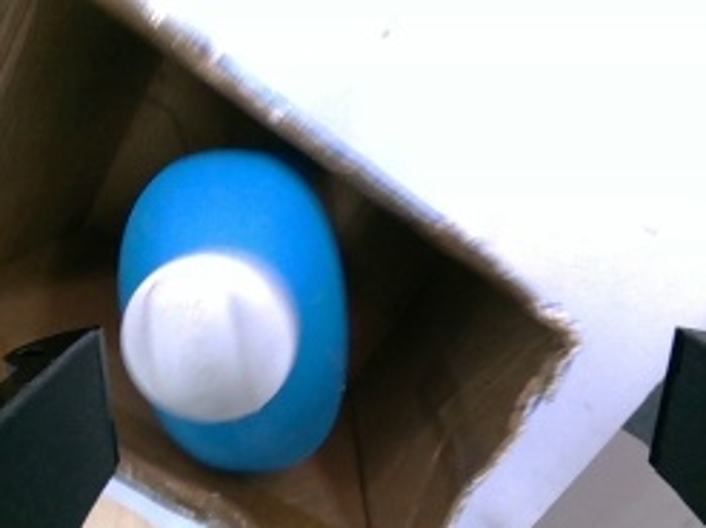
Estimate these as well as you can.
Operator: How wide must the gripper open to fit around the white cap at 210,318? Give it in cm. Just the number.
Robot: 3.2
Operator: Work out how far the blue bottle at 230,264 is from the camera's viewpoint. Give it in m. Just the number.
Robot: 0.110
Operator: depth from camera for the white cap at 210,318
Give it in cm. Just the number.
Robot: 10.9
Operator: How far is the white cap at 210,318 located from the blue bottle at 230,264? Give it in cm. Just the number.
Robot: 1.0
